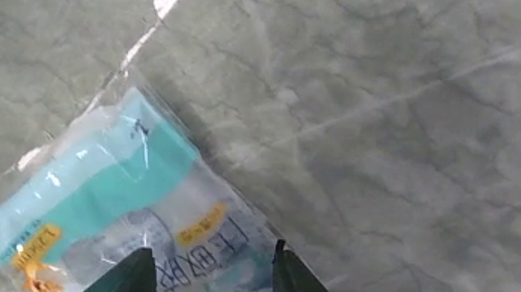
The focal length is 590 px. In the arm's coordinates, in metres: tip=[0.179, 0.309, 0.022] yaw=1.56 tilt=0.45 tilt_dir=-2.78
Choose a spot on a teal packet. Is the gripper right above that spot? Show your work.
Teal packet: pixel (124, 184)
Going straight down, the gripper lands at: (213, 261)
Offset right in the image: about -0.020 m
Offset up in the image: about 0.021 m
Image right, in the arm's axes = (cos(yaw), sin(yaw)) = (cos(1.56), sin(1.56)) = (0.011, 1.000)
Image up, in the arm's axes = (-sin(yaw), cos(yaw)) = (-1.000, 0.011)
Move = offset right * image right + offset up * image up = -0.020 * (0.011, 1.000) + 0.021 * (-1.000, 0.011) = (-0.021, -0.020) m
Goal = tip + move = (0.179, 0.309) + (-0.021, -0.020) = (0.158, 0.289) m
Length of the move = sqrt((-0.021)^2 + (-0.020)^2) = 0.029 m
Lined up (within 0.02 m)? 0.029 >= 0.02, so no
